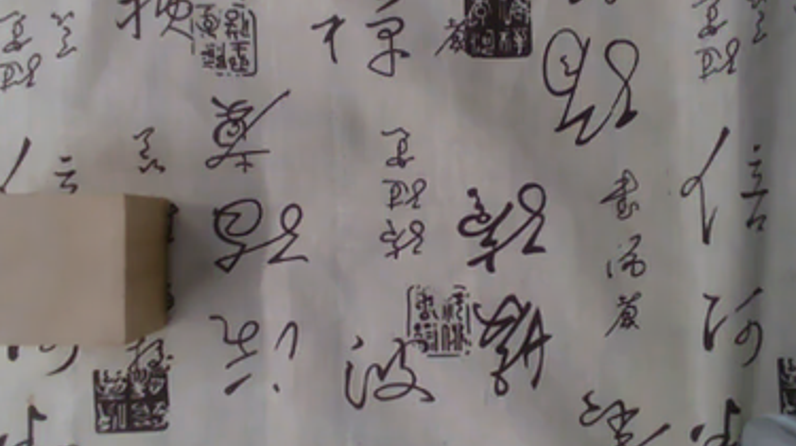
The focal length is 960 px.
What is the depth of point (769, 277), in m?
0.425
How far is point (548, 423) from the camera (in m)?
0.421
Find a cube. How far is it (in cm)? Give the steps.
Position in the image: (64, 249)
Opposite edges: (67, 194), (67, 342)
Size in the image = 342 - 194 = 148 px
True size ~ 5.6 cm
Distance from the camera = focal length * true size / size in the image = 960 * 5.6 / 148 = 36.3 cm
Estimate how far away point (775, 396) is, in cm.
42.4
